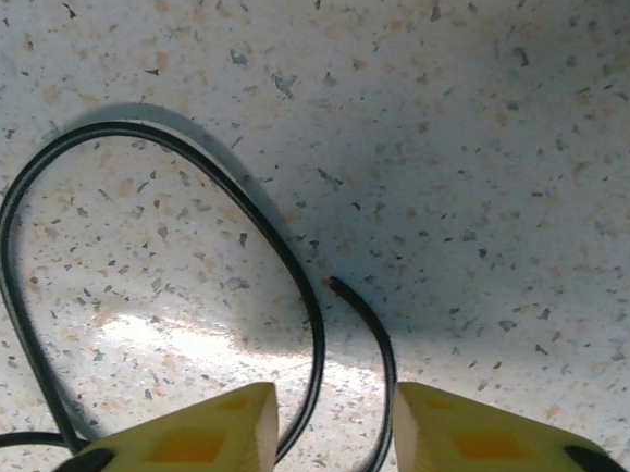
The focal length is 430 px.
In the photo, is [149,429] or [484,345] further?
[484,345]

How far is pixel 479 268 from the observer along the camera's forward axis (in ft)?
0.345

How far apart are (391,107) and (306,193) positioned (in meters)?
0.028

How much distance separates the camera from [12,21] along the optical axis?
0.098 metres

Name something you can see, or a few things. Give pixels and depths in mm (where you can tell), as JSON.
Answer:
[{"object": "thin black looped cable", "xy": [306, 283]}, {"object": "speckled table", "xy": [502, 145], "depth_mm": 99}]

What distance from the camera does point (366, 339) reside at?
11.1 cm

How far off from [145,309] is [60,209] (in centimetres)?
3.2

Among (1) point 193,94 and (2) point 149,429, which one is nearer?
(2) point 149,429

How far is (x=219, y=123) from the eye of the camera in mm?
101

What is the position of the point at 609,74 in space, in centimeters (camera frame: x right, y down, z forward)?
(6.7, -3.7, 9.4)

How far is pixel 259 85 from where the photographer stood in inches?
3.88

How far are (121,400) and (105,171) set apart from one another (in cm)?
6.3

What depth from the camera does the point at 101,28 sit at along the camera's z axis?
0.320ft

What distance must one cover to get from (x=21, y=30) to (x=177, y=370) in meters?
0.089

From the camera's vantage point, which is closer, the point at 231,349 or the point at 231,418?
the point at 231,418

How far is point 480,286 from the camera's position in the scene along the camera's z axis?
106mm

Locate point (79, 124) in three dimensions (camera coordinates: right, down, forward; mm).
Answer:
(-56, -26, 102)

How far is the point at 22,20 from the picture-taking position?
0.322 ft
